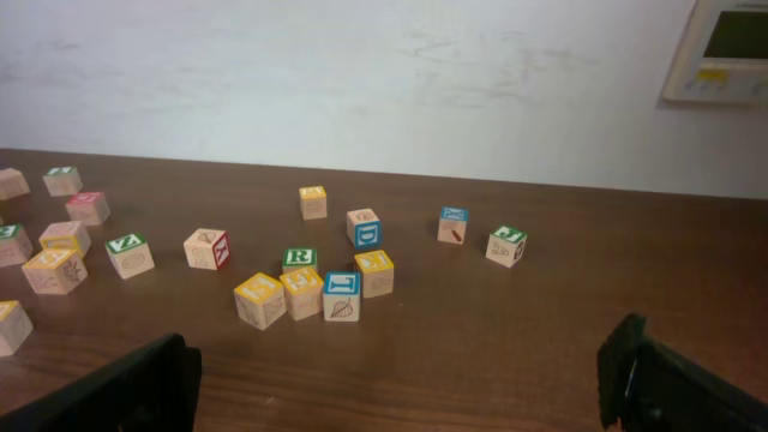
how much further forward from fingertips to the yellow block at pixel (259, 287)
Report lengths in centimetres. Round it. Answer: About 20 centimetres, forward only.
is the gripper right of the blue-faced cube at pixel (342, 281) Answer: yes
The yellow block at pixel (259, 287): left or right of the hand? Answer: Left.
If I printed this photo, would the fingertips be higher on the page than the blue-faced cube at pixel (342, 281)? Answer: No.
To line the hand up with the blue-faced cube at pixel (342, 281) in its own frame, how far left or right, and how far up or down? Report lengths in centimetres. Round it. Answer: It's 3 centimetres left and 12 centimetres down in the gripper's frame.
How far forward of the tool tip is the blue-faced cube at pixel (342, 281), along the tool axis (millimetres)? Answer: About 215 millimetres, forward only.
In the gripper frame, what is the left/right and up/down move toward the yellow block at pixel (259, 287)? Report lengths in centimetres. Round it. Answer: Aligning the claw with the yellow block at pixel (259, 287) in gripper coordinates takes 10 centimetres left and 12 centimetres down.
